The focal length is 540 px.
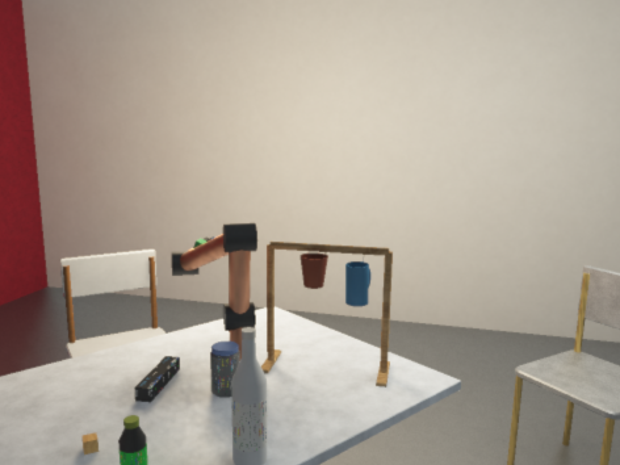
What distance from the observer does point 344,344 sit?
6.029ft

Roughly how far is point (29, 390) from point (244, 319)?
2.041 ft

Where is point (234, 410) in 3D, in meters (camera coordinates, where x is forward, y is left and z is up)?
(1.143, 0.160, -0.379)

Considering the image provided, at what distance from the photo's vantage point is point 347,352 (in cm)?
177.3

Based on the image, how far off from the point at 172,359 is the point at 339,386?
1.639 ft

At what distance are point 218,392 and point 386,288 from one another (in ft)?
1.80

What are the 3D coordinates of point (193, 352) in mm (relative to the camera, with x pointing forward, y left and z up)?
(1748, 377, -391)

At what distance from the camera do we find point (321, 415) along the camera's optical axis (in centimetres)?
137.7

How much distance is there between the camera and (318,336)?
190.3 cm

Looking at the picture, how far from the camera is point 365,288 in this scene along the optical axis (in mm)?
1532

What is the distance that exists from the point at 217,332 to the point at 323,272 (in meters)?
0.58

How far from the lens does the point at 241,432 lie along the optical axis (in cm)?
114.0

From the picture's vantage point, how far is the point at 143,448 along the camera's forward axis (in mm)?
1070

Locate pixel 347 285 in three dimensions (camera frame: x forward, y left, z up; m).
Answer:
(1.539, -0.106, -0.152)

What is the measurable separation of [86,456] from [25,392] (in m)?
0.41

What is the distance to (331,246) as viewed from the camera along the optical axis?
157.0 centimetres

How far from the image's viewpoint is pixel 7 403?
139.9cm
